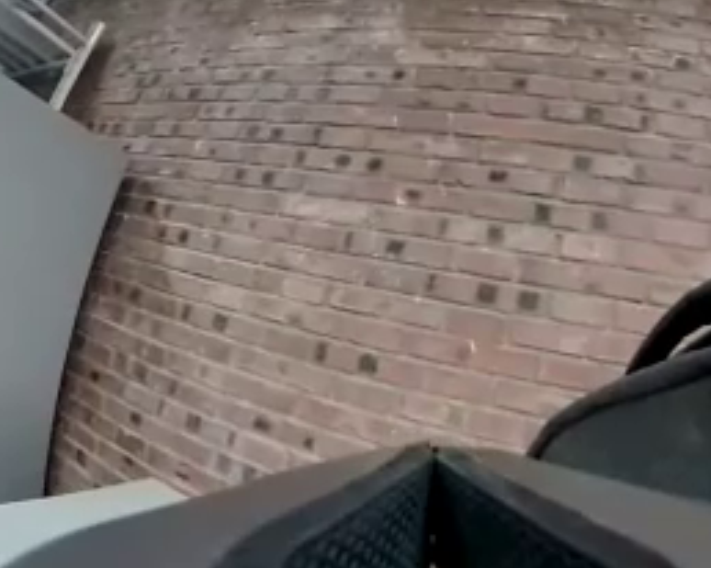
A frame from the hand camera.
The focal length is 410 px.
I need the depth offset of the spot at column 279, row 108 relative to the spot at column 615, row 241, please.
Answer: Roughly 0.33m farther from the camera.
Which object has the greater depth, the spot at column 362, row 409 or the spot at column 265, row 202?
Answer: the spot at column 265, row 202
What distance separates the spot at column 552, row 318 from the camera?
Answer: Close to 0.70m.
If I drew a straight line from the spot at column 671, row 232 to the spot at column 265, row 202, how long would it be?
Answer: approx 0.88m
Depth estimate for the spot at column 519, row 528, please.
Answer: It's 0.07m away.
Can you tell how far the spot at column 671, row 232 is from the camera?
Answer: Maybe 0.64m.
